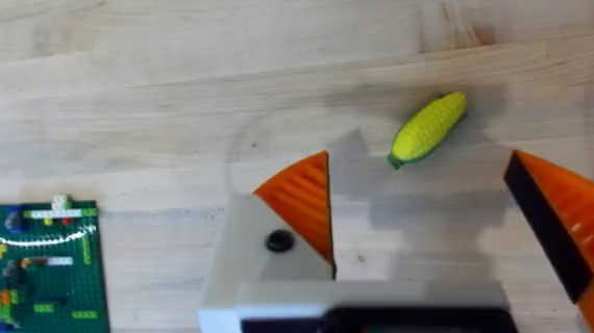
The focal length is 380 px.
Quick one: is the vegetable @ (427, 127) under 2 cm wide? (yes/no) no
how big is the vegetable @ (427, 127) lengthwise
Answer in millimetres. 92 mm
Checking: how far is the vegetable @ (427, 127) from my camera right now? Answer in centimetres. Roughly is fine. 34 cm
